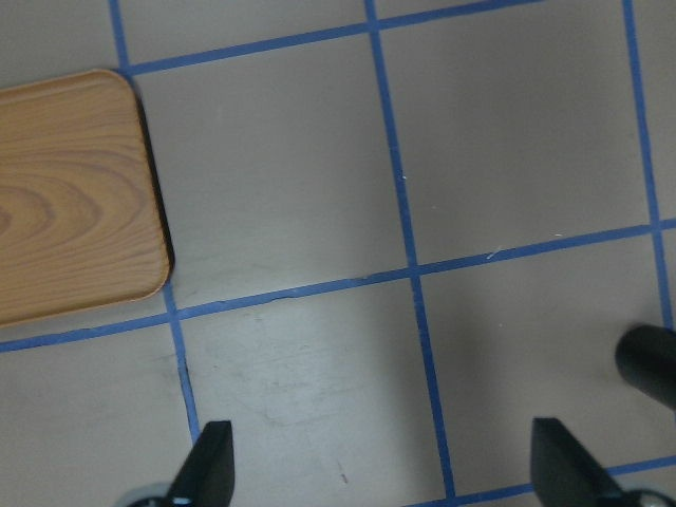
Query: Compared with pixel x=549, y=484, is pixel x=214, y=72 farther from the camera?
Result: yes
